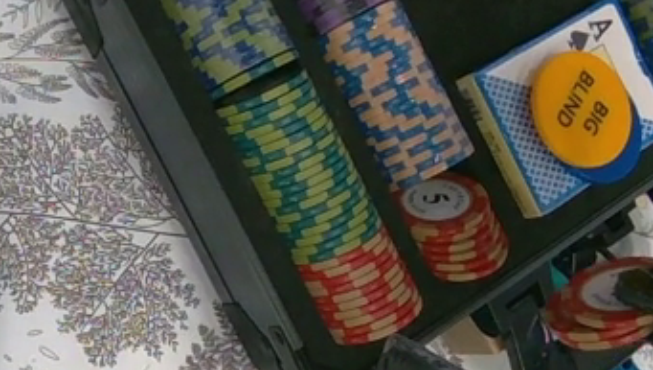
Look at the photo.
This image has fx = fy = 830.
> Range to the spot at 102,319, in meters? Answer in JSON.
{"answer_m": 0.319}
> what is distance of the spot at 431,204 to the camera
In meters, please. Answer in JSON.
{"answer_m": 0.341}
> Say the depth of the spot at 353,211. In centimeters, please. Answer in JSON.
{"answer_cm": 30.6}
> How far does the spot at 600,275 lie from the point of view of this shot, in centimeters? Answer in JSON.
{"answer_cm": 32.5}
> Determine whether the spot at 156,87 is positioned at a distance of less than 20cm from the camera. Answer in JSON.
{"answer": false}
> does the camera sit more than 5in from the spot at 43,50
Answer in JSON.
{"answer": true}
